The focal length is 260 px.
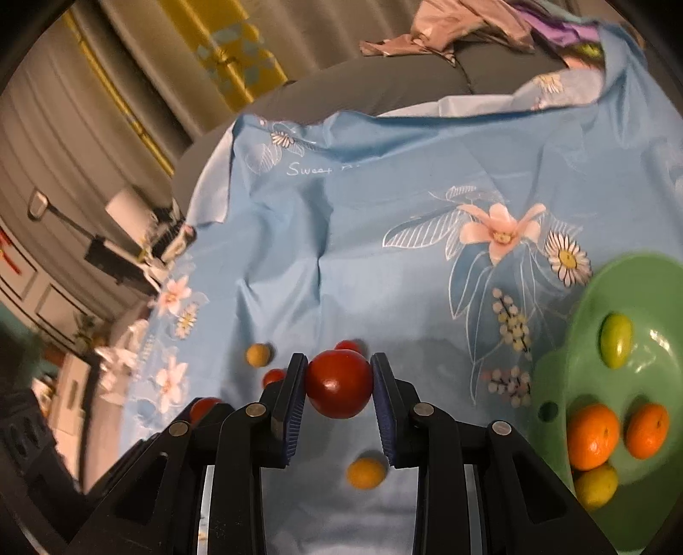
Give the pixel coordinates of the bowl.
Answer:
[632, 273]

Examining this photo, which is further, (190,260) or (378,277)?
(190,260)

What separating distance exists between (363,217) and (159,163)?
1088 mm

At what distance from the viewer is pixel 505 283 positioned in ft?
0.598

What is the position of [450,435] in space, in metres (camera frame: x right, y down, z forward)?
(0.033, 0.042, 0.065)

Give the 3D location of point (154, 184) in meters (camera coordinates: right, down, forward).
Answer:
(-0.871, -0.508, 0.934)

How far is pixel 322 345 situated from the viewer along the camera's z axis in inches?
10.44

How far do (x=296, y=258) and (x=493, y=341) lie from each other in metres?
0.230

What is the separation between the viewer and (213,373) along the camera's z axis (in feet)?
0.992

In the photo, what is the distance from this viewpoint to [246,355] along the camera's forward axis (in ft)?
0.926

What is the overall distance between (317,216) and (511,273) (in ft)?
0.856

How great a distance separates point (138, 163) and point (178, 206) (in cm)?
60.9

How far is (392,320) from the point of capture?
24.8 cm

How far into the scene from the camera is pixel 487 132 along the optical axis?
36.5 centimetres

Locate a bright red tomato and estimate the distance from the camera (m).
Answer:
(338, 382), 0.103 m

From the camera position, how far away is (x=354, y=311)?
27.2 centimetres

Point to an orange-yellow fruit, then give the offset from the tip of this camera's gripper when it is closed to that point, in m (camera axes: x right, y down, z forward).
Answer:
(366, 472), offset (0.018, 0.094, 0.029)

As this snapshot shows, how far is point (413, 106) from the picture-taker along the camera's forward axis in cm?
38.8

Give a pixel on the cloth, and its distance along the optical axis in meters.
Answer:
(363, 239), 0.296 meters

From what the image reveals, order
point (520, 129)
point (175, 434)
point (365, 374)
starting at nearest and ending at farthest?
point (175, 434)
point (365, 374)
point (520, 129)

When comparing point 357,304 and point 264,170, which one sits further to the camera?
point 264,170
